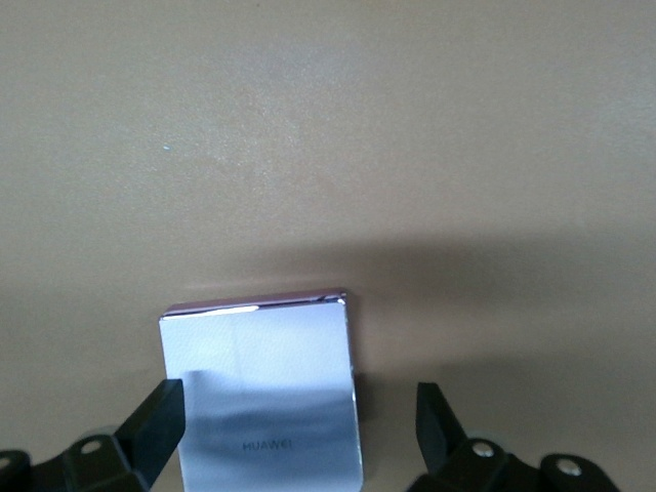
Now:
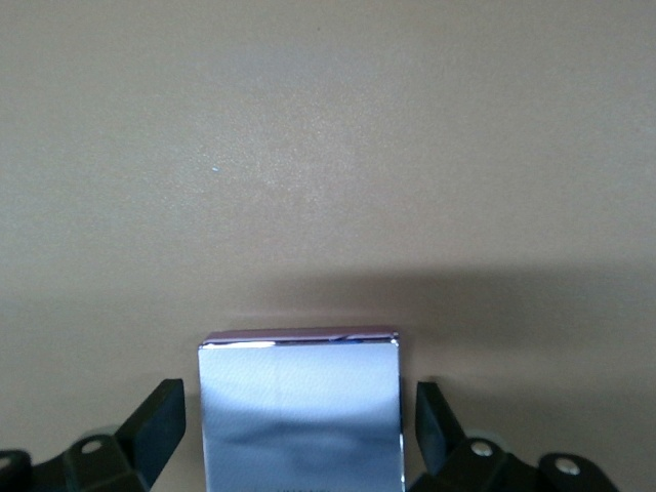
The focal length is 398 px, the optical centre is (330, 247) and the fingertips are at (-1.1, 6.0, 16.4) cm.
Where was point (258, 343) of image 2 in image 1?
[216, 311]
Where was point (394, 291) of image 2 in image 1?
[343, 257]
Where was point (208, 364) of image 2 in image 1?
[169, 334]
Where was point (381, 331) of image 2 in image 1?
[330, 293]
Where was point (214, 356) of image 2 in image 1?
[175, 325]
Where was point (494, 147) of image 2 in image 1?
[429, 116]
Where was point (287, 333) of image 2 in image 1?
[243, 300]
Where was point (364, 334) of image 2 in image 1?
[314, 296]
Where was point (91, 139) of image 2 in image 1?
[40, 122]
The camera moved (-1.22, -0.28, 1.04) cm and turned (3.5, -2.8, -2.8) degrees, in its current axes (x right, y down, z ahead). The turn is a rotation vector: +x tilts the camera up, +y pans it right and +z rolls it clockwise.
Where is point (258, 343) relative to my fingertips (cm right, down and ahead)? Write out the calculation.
Match in image 1: (216, 311)
Lens distortion: small
Corrected for the turn = (216, 311) rotated by (-3.5, 2.8, 2.8) degrees = (232, 330)
Disparity in x = 232 - 258 = -26 px
Pixels from centre = 232 - 330 = -98 px
Depth = (focal length × move right - pixels from centre × move ahead) / disparity = (398 × (-1.22) - (-98) × 1.04) / (-26) = (-485.56 - (-101.92)) / (-26) = -383.64 / (-26) = 14.8 cm
Right of the camera = (x - centre x) × depth / focal length = (258 - 330) × 14.8 / 398 = -2.7 cm
Down from the camera = (y - centre y) × depth / focal length = (343 - 247) × 14.8 / 398 = 3.6 cm
From the fingertips = (right, down, depth) - fingertips = (-2.7, 3.6, 14.8) - (-1.1, 6.0, 16.4) = (-1.6, -2.4, -1.6) cm
Would the fingertips close on that exact spot? no
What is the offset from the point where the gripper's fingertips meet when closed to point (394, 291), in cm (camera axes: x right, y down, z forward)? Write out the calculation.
Match in image 1: (343, 257)
Lens distortion: small
Corrected for the turn = (343, 257) rotated by (-3.5, 2.8, 2.8) degrees = (361, 283)
Disparity in x = 361 - 394 = -33 px
Pixels from centre = 361 - 330 = 31 px
Depth = (focal length × move right - pixels from centre × move ahead) / disparity = (398 × (-1.22) - 31 × 1.04) / (-33) = (-485.56 - 32.24) / (-33) = -517.8 / (-33) = 15.7 cm
Right of the camera = (x - centre x) × depth / focal length = (394 - 330) × 15.7 / 398 = 2.5 cm
Down from the camera = (y - centre y) × depth / focal length = (291 - 247) × 15.7 / 398 = 1.7 cm
From the fingertips = (right, down, depth) - fingertips = (2.5, 1.7, 15.7) - (-1.1, 6.0, 16.4) = (3.6, -4.3, -0.7) cm
Would the fingertips close on that exact spot? no
